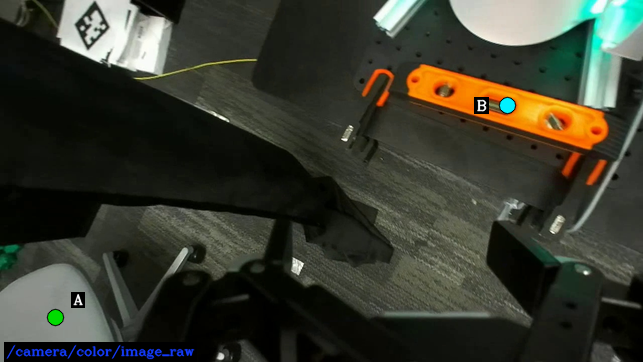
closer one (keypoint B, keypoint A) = keypoint B
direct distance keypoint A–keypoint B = 118.9 centimetres
